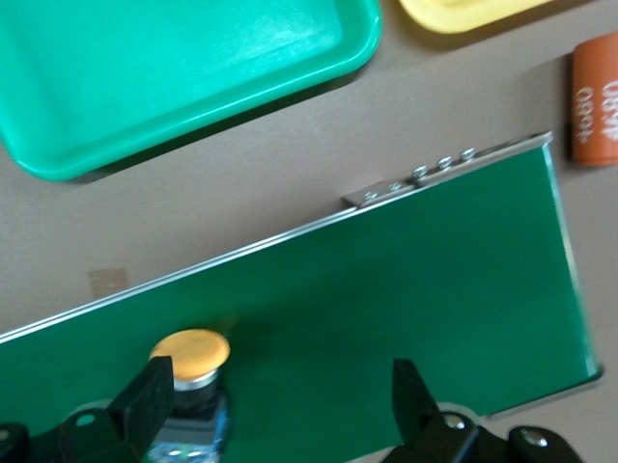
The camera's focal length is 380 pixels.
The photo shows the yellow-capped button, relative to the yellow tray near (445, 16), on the left.
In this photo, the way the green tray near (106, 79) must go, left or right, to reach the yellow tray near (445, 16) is right.
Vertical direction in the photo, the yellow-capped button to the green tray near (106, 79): up.
